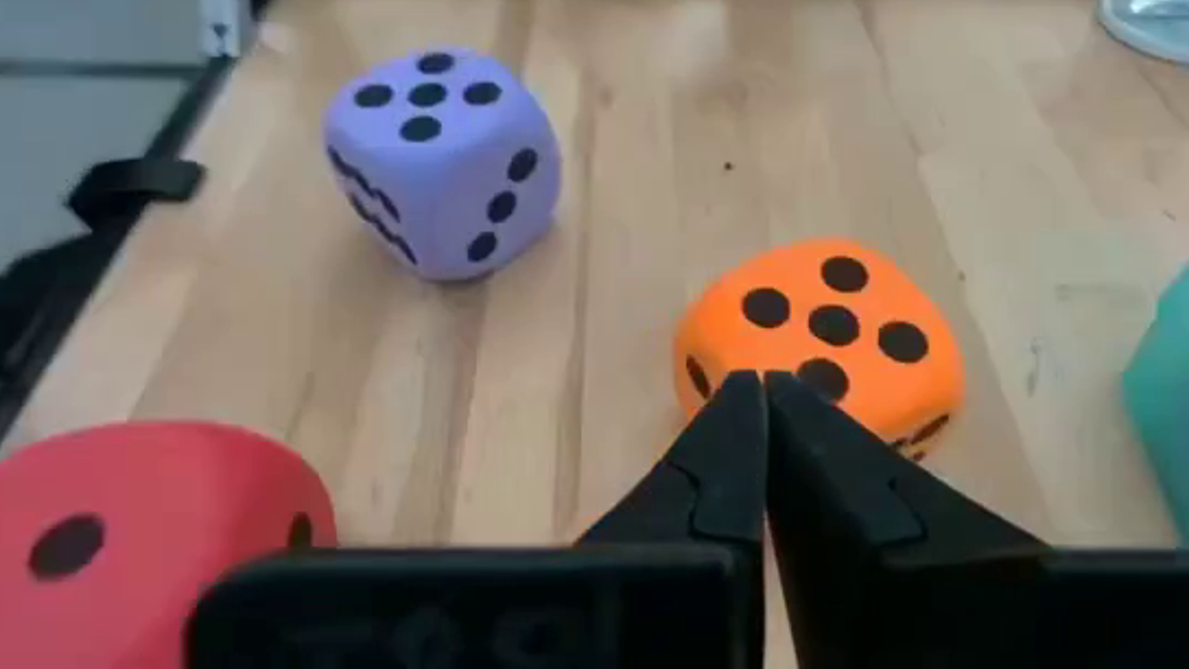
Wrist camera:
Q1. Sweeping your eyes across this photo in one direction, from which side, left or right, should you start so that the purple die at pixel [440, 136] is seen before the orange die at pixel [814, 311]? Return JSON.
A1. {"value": "left"}

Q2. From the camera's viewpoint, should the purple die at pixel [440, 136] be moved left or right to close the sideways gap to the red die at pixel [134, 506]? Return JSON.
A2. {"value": "left"}

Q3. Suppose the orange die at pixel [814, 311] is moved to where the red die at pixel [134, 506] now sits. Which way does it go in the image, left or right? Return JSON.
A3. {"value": "left"}

